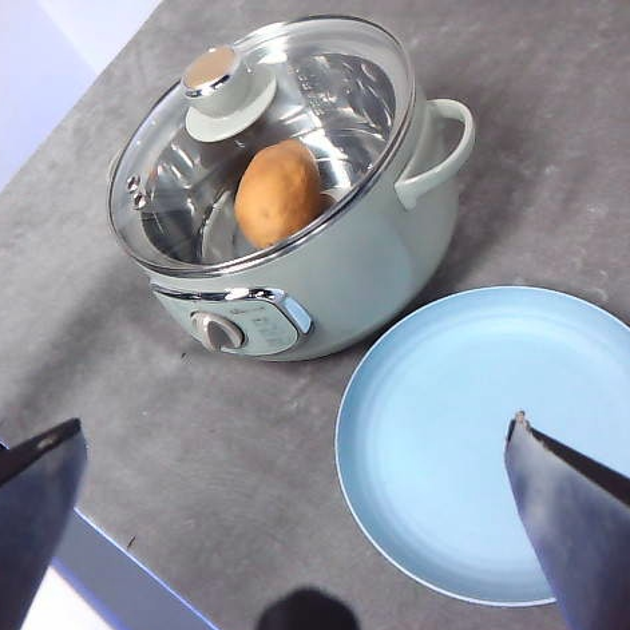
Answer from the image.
### In a top-bottom mirrored copy of this photo, which side shows the light-blue plate at <431, 400>, right or left?
right

### Would a person facing the camera need to reach to their left to get the light-blue plate at <431, 400>?
yes

